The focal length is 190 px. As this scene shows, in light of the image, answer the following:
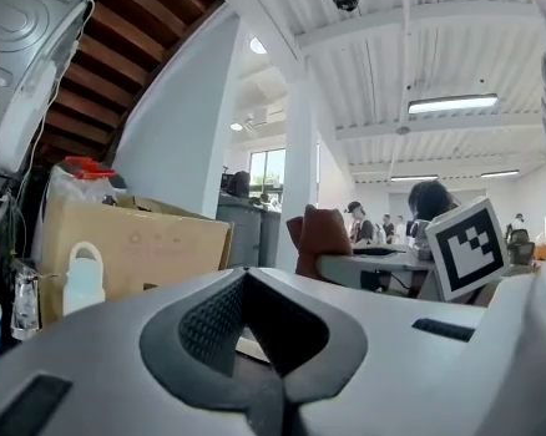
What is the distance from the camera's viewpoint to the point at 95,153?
1483 millimetres

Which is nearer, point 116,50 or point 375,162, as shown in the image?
point 116,50

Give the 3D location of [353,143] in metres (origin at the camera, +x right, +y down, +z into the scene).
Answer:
(1.580, -1.359, 3.337)

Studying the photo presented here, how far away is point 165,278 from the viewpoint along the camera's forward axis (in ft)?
1.557

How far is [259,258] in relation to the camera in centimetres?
157.4

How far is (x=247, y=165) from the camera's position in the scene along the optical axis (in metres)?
3.489

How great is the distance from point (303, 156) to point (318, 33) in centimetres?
118.9

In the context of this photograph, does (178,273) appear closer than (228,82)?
Yes

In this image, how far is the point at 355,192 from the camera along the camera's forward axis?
406.0 centimetres

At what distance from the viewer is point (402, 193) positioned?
3632 mm

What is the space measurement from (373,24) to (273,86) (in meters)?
1.516

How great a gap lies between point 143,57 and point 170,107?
0.565m

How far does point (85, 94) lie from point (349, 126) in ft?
12.102

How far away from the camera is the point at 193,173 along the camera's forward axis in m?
0.895

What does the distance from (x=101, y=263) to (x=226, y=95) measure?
39.80 inches

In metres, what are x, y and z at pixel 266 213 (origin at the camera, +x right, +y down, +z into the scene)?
(-0.056, -0.035, 1.597)

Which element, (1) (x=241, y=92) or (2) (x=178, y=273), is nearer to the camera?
(2) (x=178, y=273)

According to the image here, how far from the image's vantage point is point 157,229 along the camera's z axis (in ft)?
1.404

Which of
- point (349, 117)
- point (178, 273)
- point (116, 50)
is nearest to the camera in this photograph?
point (178, 273)

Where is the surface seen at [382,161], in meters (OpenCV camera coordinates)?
(2.312, -1.091, 3.612)

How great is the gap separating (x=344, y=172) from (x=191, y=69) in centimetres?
330.2

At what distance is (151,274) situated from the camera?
434mm

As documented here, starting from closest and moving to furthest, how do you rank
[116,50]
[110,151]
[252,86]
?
[116,50]
[110,151]
[252,86]
